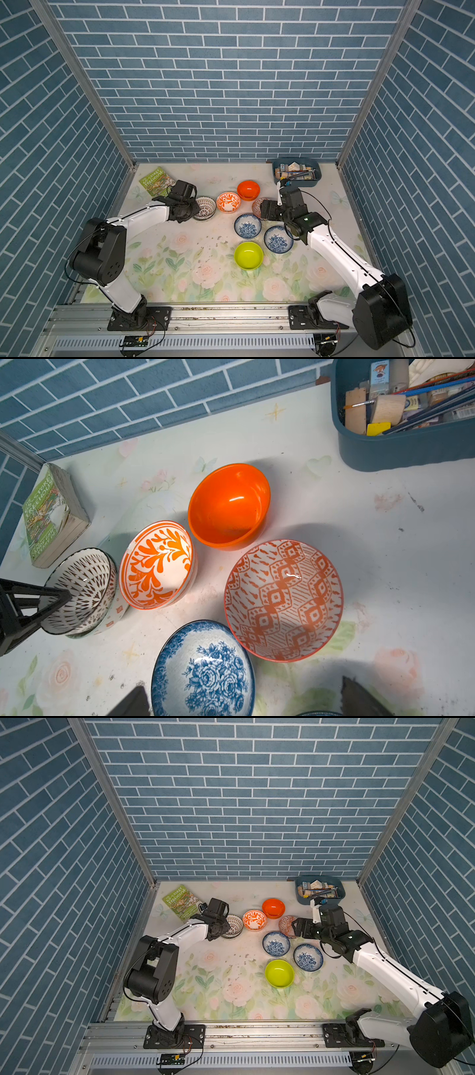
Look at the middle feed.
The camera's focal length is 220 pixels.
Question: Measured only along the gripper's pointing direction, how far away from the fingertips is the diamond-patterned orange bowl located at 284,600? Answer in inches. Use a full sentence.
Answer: The forward distance from the fingertips along the tool axis to the diamond-patterned orange bowl located at 284,600 is 6.4 inches.

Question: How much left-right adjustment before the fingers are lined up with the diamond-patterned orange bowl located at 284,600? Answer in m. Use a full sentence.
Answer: The lateral offset of the diamond-patterned orange bowl located at 284,600 from the gripper fingertips is 0.052 meters to the right.

